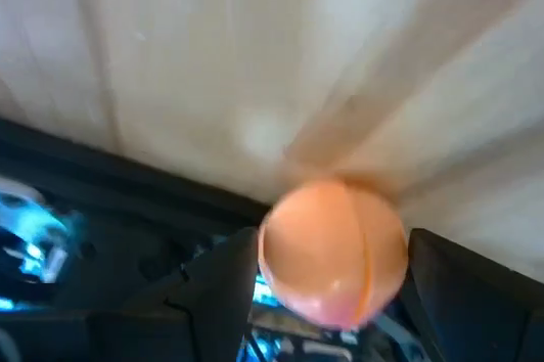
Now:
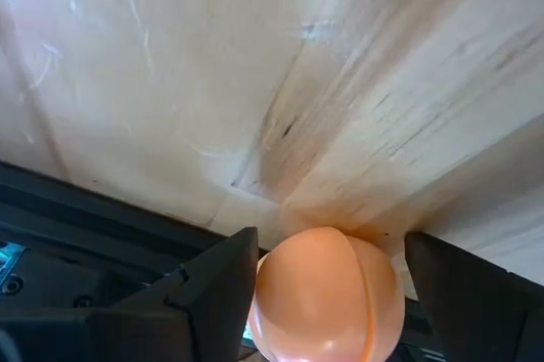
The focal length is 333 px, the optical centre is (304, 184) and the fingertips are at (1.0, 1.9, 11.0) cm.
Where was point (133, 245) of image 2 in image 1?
[182, 212]
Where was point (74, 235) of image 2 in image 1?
[130, 204]
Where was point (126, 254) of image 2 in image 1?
[177, 220]
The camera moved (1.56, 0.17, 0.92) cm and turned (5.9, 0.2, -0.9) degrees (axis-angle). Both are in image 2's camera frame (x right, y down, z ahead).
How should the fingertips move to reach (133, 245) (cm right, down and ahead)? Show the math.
Same point in image 1: (182, 212)
Lens distortion: small
Corrected for the turn = (182, 212) rotated by (-5.9, -0.2, 0.9) degrees = (178, 245)
Disparity in x = 178 - 133 = 45 px
Pixels from centre = 178 - 304 = -126 px
Depth = (focal length * move right - pixels from centre * move ahead) / disparity = (333 * 1.56 - (-126) * 0.92) / 45 = (519.48 - (-115.92)) / 45 = 635.4 / 45 = 14.1 cm
Right of the camera = (x - centre x) * depth / focal length = (133 - 304) * 14.1 / 333 = -7.2 cm
Down from the camera = (y - centre y) * depth / focal length = (245 - 184) * 14.1 / 333 = 2.6 cm
From the fingertips = (right, down, depth) - fingertips = (-7.2, 2.6, 14.1) - (1.0, 1.9, 11.0) = (-8.2, 0.7, 3.1) cm
Between the fingers? no
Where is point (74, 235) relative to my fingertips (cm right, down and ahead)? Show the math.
Same point in image 1: (130, 204)
Lens distortion: small
Corrected for the turn = (130, 204) rotated by (-5.9, -0.2, 0.9) degrees = (126, 236)
Disparity in x = 126 - 74 = 52 px
Pixels from centre = 126 - 304 = -178 px
Depth = (focal length * move right - pixels from centre * move ahead) / disparity = (333 * 1.56 - (-178) * 0.92) / 52 = (519.48 - (-163.76)) / 52 = 683.24 / 52 = 13.1 cm
Right of the camera: about -9.2 cm
Down from the camera: about 2.0 cm
From the fingertips = (right, down, depth) - fingertips = (-9.2, 2.0, 13.1) - (1.0, 1.9, 11.0) = (-10.2, 0.1, 2.1) cm
Between the fingers? no
